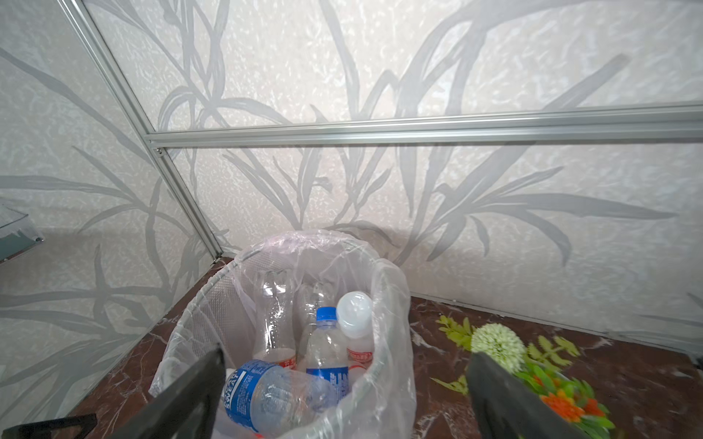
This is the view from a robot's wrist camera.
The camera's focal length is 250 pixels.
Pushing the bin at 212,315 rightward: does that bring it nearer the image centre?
Yes
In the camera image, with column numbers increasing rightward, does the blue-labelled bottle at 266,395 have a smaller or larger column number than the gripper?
Smaller
